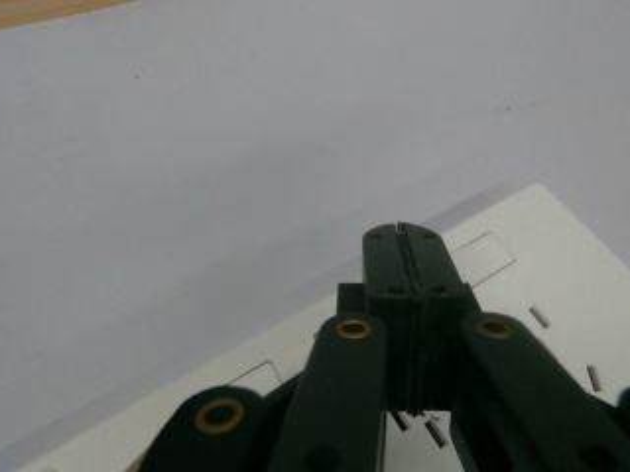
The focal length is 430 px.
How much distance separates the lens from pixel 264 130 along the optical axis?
0.210m

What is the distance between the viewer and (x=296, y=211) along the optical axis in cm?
18.6

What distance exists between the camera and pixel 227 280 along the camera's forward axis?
170mm

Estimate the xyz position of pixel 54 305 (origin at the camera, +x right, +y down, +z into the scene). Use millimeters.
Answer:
(-96, 26, 167)

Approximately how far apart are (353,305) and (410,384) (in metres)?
0.019

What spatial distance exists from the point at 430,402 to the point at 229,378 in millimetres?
60

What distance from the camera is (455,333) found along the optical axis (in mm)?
74

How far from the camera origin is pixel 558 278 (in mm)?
139

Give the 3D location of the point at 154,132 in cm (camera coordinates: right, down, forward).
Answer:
(-7.6, -4.9, 21.1)

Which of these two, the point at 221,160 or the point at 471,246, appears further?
the point at 221,160

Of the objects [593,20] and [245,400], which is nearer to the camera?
[245,400]

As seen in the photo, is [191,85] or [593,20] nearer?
[191,85]

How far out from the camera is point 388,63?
0.236 meters

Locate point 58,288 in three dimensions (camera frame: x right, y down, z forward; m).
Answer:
(-0.097, 0.020, 0.171)

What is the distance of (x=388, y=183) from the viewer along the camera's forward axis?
0.193 m

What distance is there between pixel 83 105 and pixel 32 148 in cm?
3.2

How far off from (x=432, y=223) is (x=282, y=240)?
2.53 inches

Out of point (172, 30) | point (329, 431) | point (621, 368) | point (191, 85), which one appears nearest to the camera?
point (329, 431)

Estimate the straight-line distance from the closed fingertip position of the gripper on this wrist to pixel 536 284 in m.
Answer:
0.061

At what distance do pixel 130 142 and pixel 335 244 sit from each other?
0.360 feet

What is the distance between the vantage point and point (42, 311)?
0.545ft

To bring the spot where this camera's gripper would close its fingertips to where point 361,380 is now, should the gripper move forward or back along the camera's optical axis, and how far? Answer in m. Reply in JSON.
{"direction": "back", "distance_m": 0.051}

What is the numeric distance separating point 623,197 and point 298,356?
16.9cm

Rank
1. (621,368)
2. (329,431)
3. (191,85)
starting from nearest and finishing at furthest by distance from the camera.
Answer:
1. (329,431)
2. (621,368)
3. (191,85)

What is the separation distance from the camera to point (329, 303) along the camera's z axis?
0.136m

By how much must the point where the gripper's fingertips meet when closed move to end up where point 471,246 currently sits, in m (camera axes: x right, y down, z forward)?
(0.035, -0.004, 0.034)

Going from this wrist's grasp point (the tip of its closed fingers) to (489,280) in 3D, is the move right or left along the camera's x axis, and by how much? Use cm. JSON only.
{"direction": "right", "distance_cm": 3.8}
